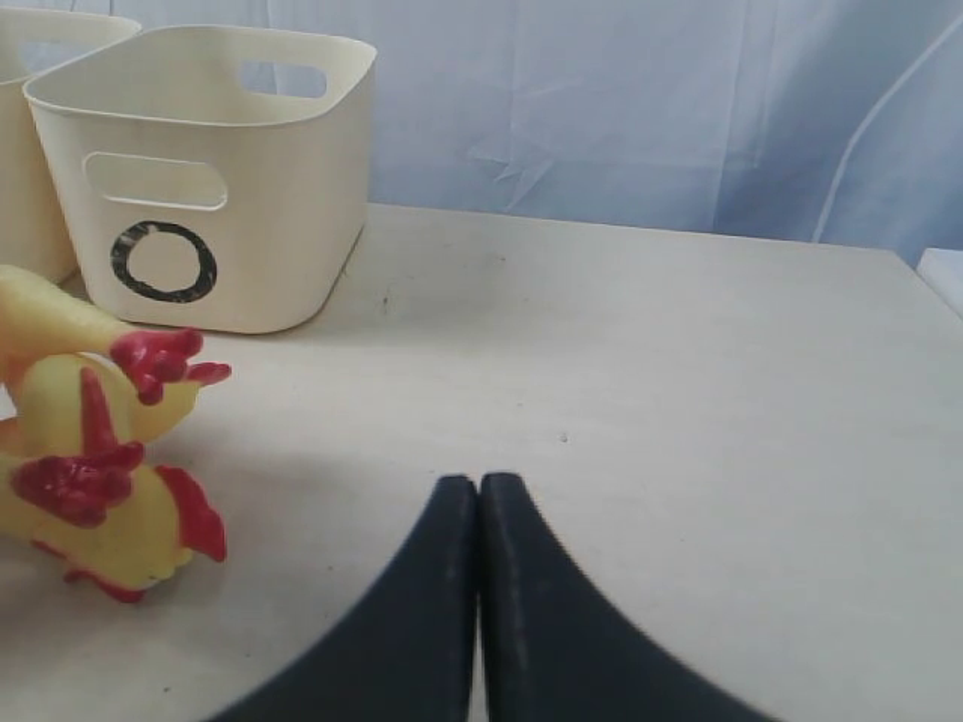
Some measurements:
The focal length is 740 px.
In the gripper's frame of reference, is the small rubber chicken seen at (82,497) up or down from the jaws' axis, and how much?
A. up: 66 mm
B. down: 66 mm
B
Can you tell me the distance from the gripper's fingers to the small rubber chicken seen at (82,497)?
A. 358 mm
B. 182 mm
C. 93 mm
B
